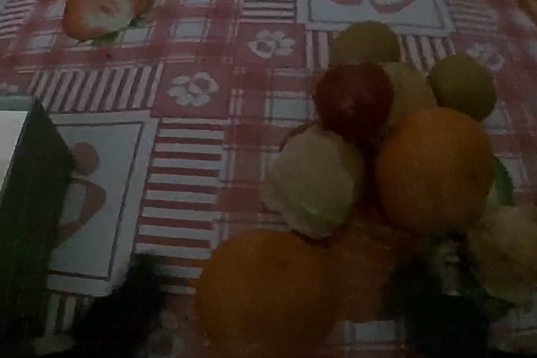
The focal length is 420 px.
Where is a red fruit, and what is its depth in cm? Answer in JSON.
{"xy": [354, 97], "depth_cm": 11.6}
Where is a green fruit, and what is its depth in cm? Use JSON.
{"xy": [461, 84], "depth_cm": 13.8}
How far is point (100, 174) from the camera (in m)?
0.14
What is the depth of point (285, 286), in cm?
9.3
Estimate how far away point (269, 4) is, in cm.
19.2
